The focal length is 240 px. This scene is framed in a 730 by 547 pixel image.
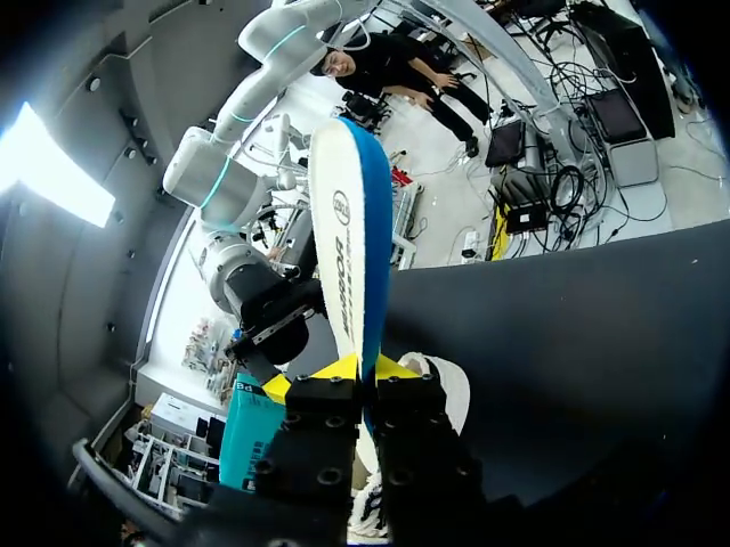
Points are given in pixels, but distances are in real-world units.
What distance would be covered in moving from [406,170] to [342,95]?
396.1 cm

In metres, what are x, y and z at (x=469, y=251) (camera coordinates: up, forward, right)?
(0.087, 1.196, 0.541)

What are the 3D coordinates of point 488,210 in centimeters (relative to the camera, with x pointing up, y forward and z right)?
(34.1, 127.2, 72.0)

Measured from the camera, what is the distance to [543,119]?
641 millimetres

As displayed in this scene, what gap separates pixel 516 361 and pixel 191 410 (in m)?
4.555

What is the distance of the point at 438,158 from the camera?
205.1 centimetres

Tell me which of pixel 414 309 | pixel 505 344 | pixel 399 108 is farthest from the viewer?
pixel 399 108

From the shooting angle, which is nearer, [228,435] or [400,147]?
[228,435]

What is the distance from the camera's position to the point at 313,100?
461.0 centimetres

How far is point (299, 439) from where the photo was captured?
0.192ft

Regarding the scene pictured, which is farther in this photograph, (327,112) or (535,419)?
(327,112)

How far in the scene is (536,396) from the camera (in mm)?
132

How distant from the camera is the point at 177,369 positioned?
3.273 metres

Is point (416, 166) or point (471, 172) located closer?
point (471, 172)

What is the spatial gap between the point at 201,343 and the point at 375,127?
5912 mm

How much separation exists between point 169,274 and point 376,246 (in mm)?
4881

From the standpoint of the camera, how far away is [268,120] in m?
1.161

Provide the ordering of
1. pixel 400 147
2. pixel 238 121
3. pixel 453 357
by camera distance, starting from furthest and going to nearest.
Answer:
pixel 400 147
pixel 238 121
pixel 453 357

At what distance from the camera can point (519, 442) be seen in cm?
12.1

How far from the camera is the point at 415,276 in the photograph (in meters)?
0.339

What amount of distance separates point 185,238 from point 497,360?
4915mm

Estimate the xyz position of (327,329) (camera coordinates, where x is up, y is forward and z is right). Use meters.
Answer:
(-0.139, 0.520, -0.087)

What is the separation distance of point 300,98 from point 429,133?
3.927 metres
